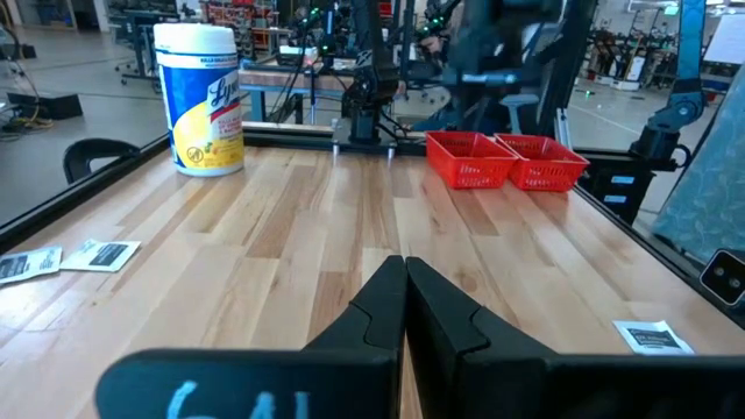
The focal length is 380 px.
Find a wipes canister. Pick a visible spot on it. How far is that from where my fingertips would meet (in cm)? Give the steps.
Where the fingertips would meet: pixel (410, 279), depth ≈ 11.0 cm
Wipes canister: pixel (194, 47), depth ≈ 50.1 cm
Ahead = object depth - fingertip depth = 50.1 - 11.0 = 39.1 cm
Right of the fingertips ≈ -25.2 cm
Down from the fingertips ≈ -24.2 cm
Distance = √(ahead² + right² + down²) = √(39.1² + (-25.2)² + (-24.2)²) = 52.4 cm
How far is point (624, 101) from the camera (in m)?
4.276
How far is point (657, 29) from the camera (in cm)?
397.1
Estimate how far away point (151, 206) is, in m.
0.491
